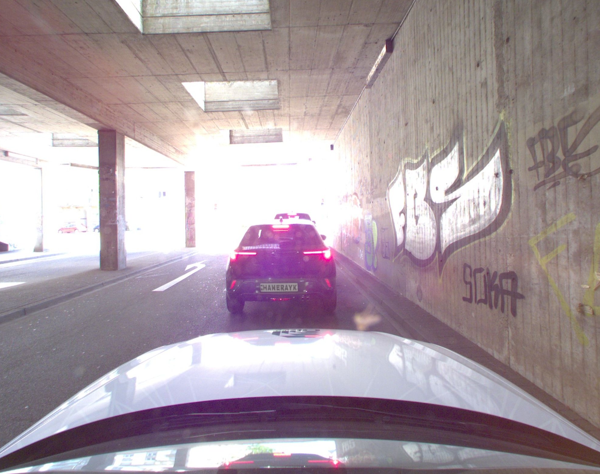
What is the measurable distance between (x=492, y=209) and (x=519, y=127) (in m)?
0.81

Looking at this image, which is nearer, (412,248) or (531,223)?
(531,223)

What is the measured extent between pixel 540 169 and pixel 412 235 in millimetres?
2667

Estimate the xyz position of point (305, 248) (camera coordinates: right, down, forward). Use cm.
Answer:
(8, 17, 443)

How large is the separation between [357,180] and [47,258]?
14.6 metres

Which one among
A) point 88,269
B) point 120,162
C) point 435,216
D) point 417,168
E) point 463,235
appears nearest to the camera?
point 463,235

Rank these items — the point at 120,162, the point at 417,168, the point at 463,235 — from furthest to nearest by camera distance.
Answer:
the point at 120,162 → the point at 417,168 → the point at 463,235

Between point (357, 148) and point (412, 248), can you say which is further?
point (357, 148)

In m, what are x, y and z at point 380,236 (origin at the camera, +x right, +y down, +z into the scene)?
(1.85, -0.03, 6.81)

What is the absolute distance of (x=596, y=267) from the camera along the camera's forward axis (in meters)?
2.06

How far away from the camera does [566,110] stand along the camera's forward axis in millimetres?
2171

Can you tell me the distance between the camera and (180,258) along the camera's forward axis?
11648 mm

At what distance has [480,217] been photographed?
3222mm

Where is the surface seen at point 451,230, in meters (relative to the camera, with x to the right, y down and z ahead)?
(1.93, -0.09, 3.81)

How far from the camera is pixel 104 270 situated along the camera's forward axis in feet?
27.7

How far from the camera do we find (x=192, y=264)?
32.6 feet

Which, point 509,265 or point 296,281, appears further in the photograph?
point 296,281

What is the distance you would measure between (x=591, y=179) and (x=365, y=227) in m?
6.11

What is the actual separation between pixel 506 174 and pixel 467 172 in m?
0.58

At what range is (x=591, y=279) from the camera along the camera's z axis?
2.09 m

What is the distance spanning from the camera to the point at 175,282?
7.16m

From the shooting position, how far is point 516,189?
8.83 ft

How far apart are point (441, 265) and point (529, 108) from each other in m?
2.17
